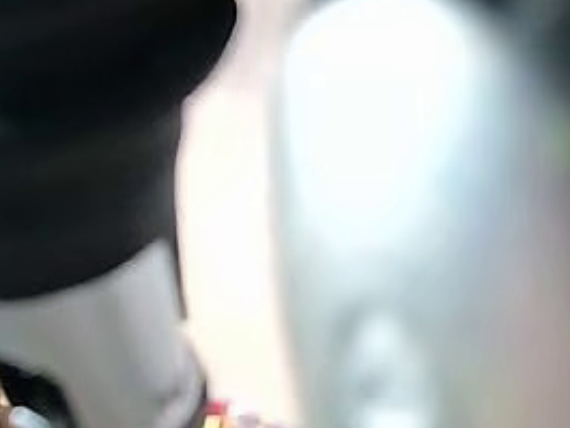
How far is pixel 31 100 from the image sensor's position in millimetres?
71

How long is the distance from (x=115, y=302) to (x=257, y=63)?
48mm

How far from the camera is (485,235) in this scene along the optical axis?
0.06m

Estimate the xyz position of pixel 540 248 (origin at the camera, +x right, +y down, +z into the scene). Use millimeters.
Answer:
(24, 3, 60)

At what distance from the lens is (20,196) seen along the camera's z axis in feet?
0.29

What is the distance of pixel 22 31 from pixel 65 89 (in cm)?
1.2

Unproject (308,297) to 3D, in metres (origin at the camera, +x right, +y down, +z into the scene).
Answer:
(0.002, 0.008, 0.064)

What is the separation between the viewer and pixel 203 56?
73 millimetres

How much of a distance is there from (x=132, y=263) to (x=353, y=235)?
0.170ft

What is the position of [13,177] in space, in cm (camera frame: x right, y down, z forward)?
(-3.2, -0.4, 8.5)

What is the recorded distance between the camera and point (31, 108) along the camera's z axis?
72 mm

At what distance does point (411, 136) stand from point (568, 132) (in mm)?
12

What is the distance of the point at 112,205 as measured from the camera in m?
0.09

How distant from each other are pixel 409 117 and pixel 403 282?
1.5cm

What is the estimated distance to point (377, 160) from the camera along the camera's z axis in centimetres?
5.6

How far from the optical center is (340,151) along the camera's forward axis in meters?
0.06

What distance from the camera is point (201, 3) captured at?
6.9 centimetres
